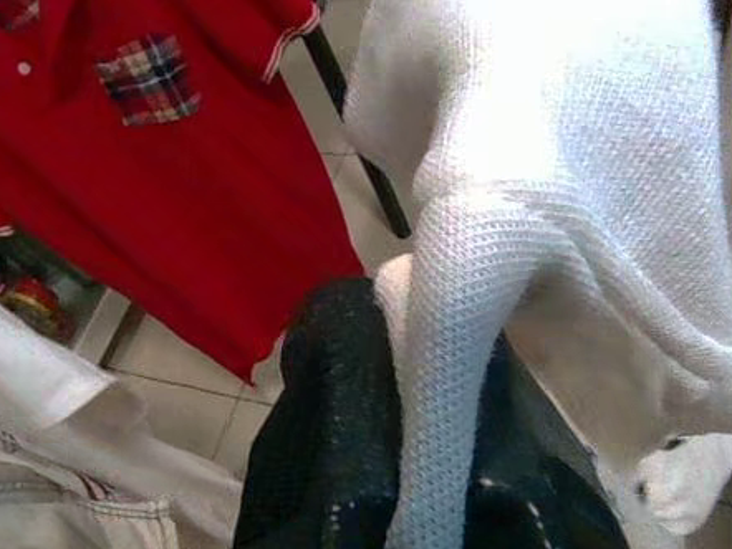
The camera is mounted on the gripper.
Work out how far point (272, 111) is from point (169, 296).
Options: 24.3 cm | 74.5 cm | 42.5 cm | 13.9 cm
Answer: 24.3 cm
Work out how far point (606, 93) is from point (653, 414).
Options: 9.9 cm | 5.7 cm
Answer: 5.7 cm
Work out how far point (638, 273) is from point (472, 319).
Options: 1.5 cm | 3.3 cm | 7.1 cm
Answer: 3.3 cm
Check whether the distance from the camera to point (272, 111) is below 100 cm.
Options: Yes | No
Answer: Yes
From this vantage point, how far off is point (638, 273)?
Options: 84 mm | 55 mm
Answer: 84 mm
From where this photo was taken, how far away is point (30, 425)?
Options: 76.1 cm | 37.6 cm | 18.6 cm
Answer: 37.6 cm
